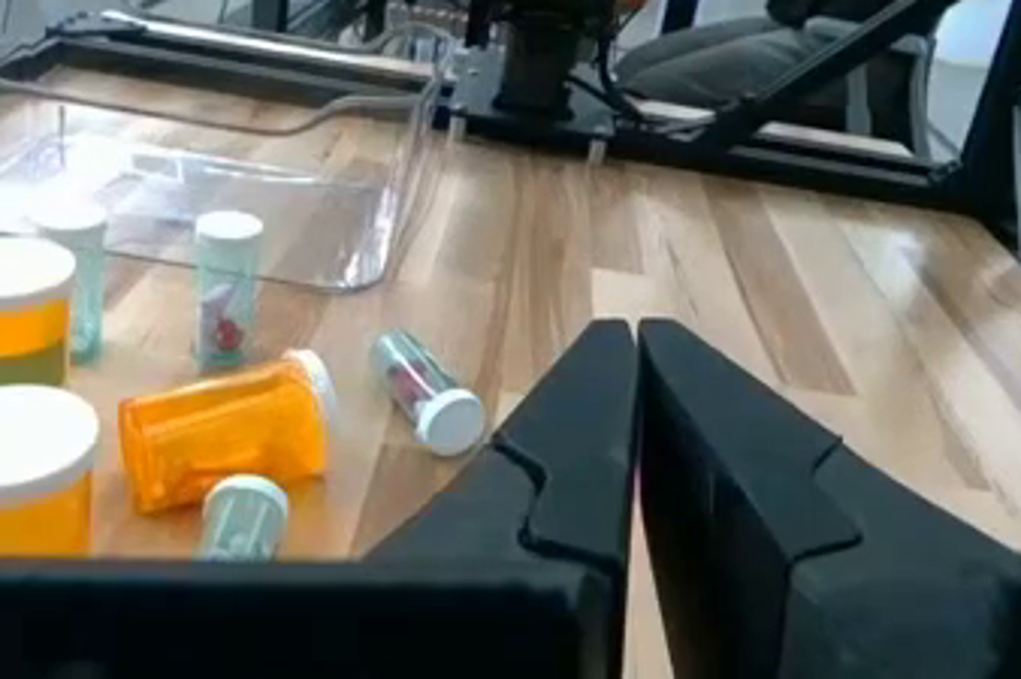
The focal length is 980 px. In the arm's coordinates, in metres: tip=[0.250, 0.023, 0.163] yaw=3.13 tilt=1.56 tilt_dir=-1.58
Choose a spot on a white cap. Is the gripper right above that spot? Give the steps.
White cap: at (4, 442)
Where the gripper would land: below the image
Error right in the image ≈ -0.138 m
Error up in the image ≈ 0.119 m
Image right, in the arm's axes = (cos(yaw), sin(yaw)) = (cos(3.13), sin(3.13)) = (-1.000, 0.012)
Image up, in the arm's axes = (-sin(yaw), cos(yaw)) = (-0.012, -1.000)
Move = error right × image right + error up × image up = -0.138 × (-1.000, 0.012) + 0.119 × (-0.012, -1.000) = (0.137, -0.121) m
Target = tip + move = (0.250, 0.023) + (0.137, -0.121) = (0.387, -0.098) m
Length of the move = √(0.137² + (-0.121)²) = 0.183 m
Lined up (within 0.02 m)? 0.183 ≥ 0.02, so no
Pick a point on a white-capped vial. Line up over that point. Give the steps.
White-capped vial: at (442, 405)
Where the gripper would land: below the image
Error right in the image ≈ -0.030 m
Error up in the image ≈ 0.213 m
Image right, in the arm's axes = (cos(yaw), sin(yaw)) = (cos(3.13), sin(3.13)) = (-1.000, 0.012)
Image up, in the arm's axes = (-sin(yaw), cos(yaw)) = (-0.012, -1.000)
Move = error right × image right + error up × image up = -0.030 × (-1.000, 0.012) + 0.213 × (-0.012, -1.000) = (0.027, -0.213) m
Target = tip + move = (0.250, 0.023) + (0.027, -0.213) = (0.277, -0.190) m
Length of the move = √(0.027² + (-0.213)²) = 0.215 m
Lined up already (within 0.02 m)? 0.215 ≥ 0.02, so no
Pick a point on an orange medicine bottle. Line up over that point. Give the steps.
Orange medicine bottle: at (212, 430)
Where the gripper would land: below the image
Error right in the image ≈ -0.107 m
Error up in the image ≈ 0.193 m
Image right, in the arm's axes = (cos(yaw), sin(yaw)) = (cos(3.13), sin(3.13)) = (-1.000, 0.012)
Image up, in the arm's axes = (-sin(yaw), cos(yaw)) = (-0.012, -1.000)
Move = error right × image right + error up × image up = -0.107 × (-1.000, 0.012) + 0.193 × (-0.012, -1.000) = (0.105, -0.194) m
Target = tip + move = (0.250, 0.023) + (0.105, -0.194) = (0.355, -0.171) m
Length of the move = √(0.105² + (-0.194)²) = 0.221 m
Lined up already (within 0.02 m)? 0.221 ≥ 0.02, so no
